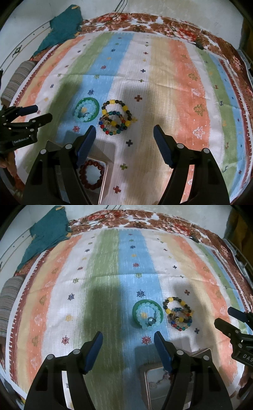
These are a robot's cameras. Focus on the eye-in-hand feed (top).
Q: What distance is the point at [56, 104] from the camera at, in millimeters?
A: Around 259 millimeters
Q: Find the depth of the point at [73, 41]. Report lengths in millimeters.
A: Around 488 millimeters
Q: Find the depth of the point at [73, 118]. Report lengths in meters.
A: Around 0.237 meters
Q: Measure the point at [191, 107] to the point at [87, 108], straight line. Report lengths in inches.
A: Around 11.6 inches
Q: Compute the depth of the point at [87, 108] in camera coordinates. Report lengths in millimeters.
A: Around 251 millimeters
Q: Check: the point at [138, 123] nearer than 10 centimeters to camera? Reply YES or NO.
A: NO
